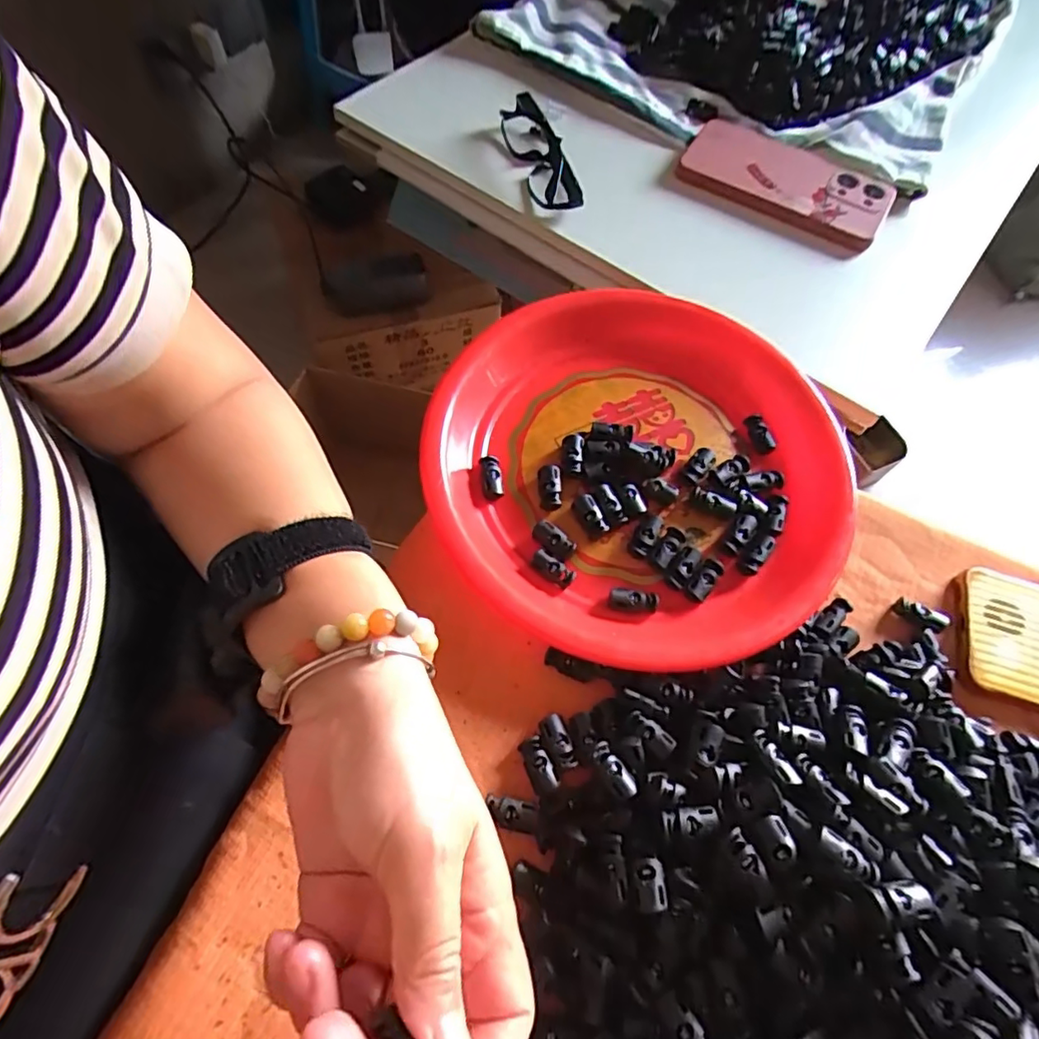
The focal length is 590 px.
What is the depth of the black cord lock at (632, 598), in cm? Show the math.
Endpoints: (607, 597), (658, 604)
Physical size ~ 2.9 cm
Apparent size = sqrt((658 - 607)**2 + (604 - 597)**2) = 51 px
Depth = focal length * physical size / apparent size = 590 * 2.9 / 51 = 33.5 cm
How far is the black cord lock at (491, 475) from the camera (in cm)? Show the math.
Endpoints: (488, 455), (494, 500)
Physical size ~ 2.8 cm
Apparent size = sqrt((494 - 488)**2 + (500 - 455)**2) = 45 px
Depth = focal length * physical size / apparent size = 590 * 2.8 / 45 = 36.7 cm
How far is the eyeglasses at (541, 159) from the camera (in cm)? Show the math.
Endpoints: (516, 95), (572, 210)
Physical size ~ 10.4 cm
Apparent size = sqrt((572 - 516)**2 + (210 - 95)**2) = 128 px
Depth = focal length * physical size / apparent size = 590 * 10.4 / 128 = 47.9 cm
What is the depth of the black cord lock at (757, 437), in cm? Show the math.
Endpoints: (748, 415), (768, 454)
Physical size ~ 2.9 cm
Apparent size = sqrt((768 - 748)**2 + (454 - 415)**2) = 44 px
Depth = focal length * physical size / apparent size = 590 * 2.9 / 44 = 38.9 cm
